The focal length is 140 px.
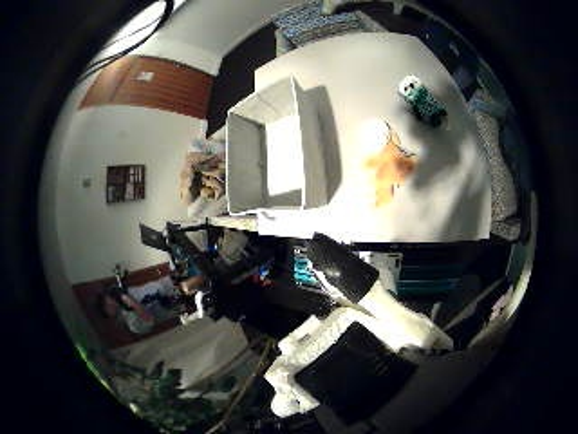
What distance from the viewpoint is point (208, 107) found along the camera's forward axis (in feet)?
6.778

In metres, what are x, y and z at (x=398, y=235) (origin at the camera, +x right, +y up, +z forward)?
(0.286, -0.058, 0.284)

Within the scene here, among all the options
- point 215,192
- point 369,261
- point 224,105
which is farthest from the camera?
point 224,105

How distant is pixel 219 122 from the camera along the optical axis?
6.136ft

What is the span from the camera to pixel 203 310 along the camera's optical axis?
0.622 metres

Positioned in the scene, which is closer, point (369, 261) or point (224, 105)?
point (369, 261)

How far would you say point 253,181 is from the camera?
1.430 feet

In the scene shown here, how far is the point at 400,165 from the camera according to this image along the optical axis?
0.687ft

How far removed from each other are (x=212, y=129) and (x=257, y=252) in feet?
7.660

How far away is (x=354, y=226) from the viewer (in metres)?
0.344

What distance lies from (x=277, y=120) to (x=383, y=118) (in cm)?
34.3

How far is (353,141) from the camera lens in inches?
12.64

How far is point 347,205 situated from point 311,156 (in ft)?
0.554

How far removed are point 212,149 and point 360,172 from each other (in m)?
1.061

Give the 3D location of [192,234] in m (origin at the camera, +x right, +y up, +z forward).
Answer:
(-1.623, -0.357, 2.038)

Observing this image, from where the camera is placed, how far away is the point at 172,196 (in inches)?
69.73

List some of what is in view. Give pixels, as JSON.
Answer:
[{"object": "white table", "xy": [450, 208]}]

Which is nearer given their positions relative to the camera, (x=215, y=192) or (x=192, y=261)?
(x=192, y=261)
